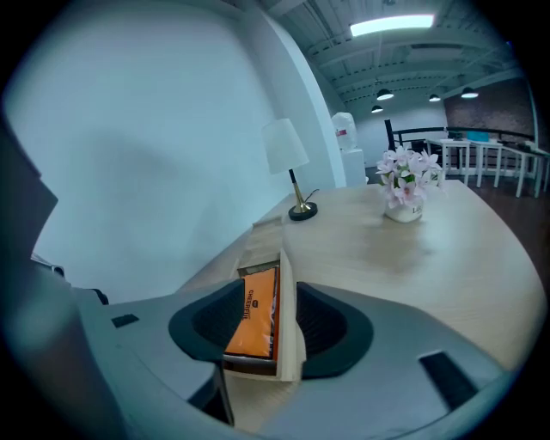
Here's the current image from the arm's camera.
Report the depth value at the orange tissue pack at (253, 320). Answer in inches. ~6.1 in
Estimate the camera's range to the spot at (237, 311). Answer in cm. ~8.4 cm
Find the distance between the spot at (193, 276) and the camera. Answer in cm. ~43.1 cm
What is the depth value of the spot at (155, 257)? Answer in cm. ~33.7 cm
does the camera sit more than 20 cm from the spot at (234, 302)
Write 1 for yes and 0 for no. 0
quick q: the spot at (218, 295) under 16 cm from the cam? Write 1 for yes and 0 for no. 1
